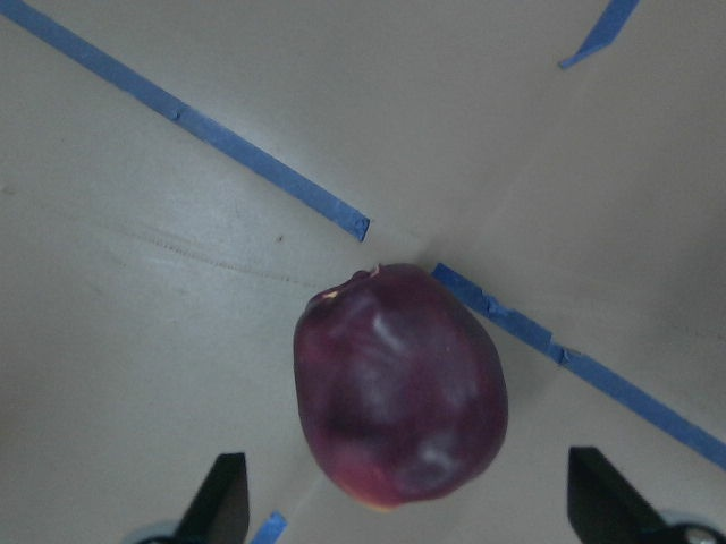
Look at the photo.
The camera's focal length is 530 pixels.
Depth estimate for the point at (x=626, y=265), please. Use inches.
Approximately 8.8 inches.
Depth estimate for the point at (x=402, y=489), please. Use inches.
Approximately 6.9 inches.
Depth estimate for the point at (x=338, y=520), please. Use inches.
Approximately 9.8 inches.
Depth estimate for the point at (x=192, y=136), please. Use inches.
Approximately 9.2 inches.
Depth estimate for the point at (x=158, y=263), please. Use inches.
Approximately 9.5 inches.
